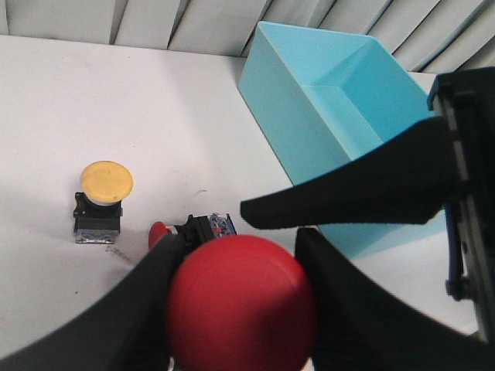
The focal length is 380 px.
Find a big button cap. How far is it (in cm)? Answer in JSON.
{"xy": [240, 306], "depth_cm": 9.2}
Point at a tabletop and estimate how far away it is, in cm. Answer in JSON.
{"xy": [93, 100], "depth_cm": 41.9}
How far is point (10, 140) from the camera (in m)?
0.349
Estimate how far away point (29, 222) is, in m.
0.312
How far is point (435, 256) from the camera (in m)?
0.483
